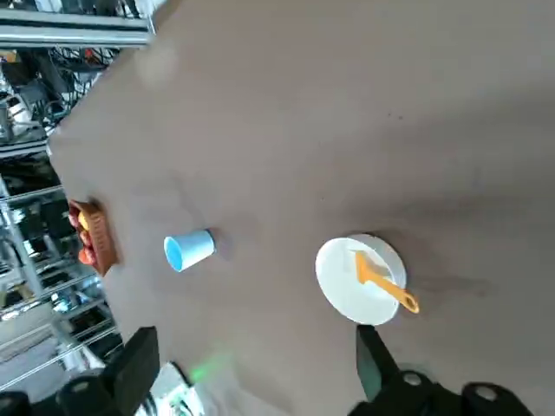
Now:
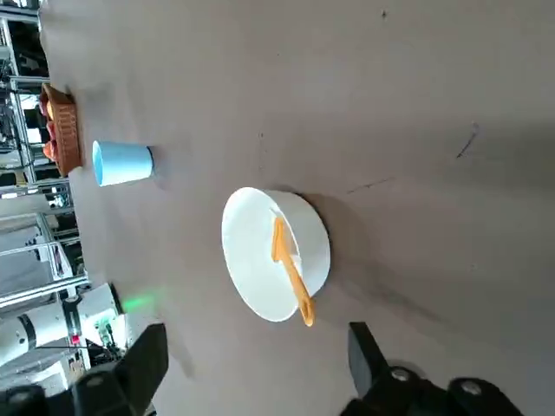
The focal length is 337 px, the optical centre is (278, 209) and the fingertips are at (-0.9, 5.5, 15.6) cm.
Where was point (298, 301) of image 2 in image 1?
[399, 300]
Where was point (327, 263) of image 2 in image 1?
[404, 274]
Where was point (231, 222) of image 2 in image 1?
[323, 265]
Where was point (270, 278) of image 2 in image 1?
[360, 296]
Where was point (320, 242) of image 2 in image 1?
[396, 260]
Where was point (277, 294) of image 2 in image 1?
[372, 305]
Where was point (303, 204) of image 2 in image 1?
[375, 238]
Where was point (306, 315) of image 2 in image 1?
[411, 306]
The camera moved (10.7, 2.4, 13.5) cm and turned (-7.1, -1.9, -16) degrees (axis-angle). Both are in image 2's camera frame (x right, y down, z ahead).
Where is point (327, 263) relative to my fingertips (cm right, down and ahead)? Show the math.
Match in image 1: (404, 274)
Lens distortion: small
Without the rotation = (404, 274) rotated by (7.1, 1.9, 16) degrees = (397, 266)
Disparity in x = 397 − 327 = 70 px
Pixels from centre = 397 − 278 = 119 px
Depth = (focal length × move right − pixels from centre × move ahead) ÷ disparity = (337 × 10.7 − 119 × 13.5) ÷ 70 = (3605.9 − 1606.5) ÷ 70 = 1999.4 ÷ 70 = 28.6 cm
Right of the camera = (x − centre x) × depth ÷ focal length = (327 − 278) × 28.6 ÷ 337 = 4.2 cm
Down from the camera = (y − centre y) × depth ÷ focal length = (263 − 209) × 28.6 ÷ 337 = 4.6 cm
Offset = (right, down, depth) − fingertips = (4.2, 4.6, 28.6) − (-0.9, 5.5, 15.6) = (5.1, -0.9, 13.0) cm
Between the fingers? no
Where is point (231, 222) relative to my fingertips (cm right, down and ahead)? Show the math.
Match in image 1: (323, 265)
Lens distortion: small
Without the rotation = (323, 265) rotated by (7.1, 1.9, 16) degrees = (322, 235)
Disparity in x = 322 − 231 = 91 px
Pixels from centre = 322 − 278 = 44 px
Depth = (focal length × move right − pixels from centre × move ahead) ÷ disparity = (337 × 10.7 − 44 × 13.5) ÷ 91 = (3605.9 − 594) ÷ 91 = 3011.9 ÷ 91 = 33.1 cm
Right of the camera = (x − centre x) × depth ÷ focal length = (231 − 278) × 33.1 ÷ 337 = -4.6 cm
Down from the camera = (y − centre y) × depth ÷ focal length = (222 − 209) × 33.1 ÷ 337 = 1.3 cm
Offset = (right, down, depth) − fingertips = (-4.6, 1.3, 33.1) − (-0.9, 5.5, 15.6) = (-3.7, -4.2, 17.5) cm
Between the fingers? no
